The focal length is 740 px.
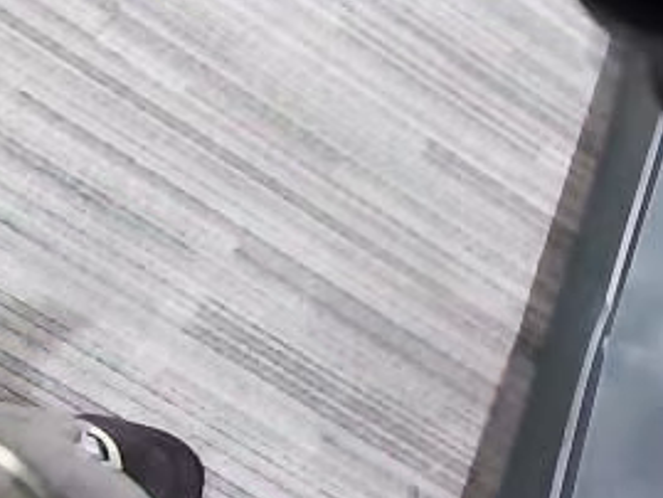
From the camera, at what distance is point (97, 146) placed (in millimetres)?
602

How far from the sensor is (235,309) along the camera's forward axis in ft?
2.014

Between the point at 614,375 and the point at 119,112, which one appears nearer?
the point at 614,375

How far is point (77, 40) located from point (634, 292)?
1.624ft

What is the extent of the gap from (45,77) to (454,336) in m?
0.412

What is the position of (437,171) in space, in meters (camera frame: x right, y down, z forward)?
(0.103, -0.075, 0.718)

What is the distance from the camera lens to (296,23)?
699mm

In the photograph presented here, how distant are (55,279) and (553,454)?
38.3 cm

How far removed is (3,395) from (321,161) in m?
0.314

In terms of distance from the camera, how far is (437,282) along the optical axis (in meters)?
0.687

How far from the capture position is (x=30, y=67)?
0.597 m

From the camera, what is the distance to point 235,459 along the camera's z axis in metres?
0.588

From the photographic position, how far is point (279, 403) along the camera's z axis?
2.003ft

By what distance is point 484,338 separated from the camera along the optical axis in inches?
27.17

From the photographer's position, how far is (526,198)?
0.746 meters

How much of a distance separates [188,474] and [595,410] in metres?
0.291

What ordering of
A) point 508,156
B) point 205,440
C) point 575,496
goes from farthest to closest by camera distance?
point 508,156
point 205,440
point 575,496

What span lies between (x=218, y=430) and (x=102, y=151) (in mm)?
236

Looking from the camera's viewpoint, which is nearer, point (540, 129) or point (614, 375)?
point (614, 375)

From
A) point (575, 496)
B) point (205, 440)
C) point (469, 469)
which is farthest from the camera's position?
point (469, 469)

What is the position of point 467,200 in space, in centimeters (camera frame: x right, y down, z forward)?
(13.1, -4.7, 72.1)

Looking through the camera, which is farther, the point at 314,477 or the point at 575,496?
the point at 314,477

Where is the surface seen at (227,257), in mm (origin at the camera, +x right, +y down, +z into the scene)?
(-84, 6, 621)
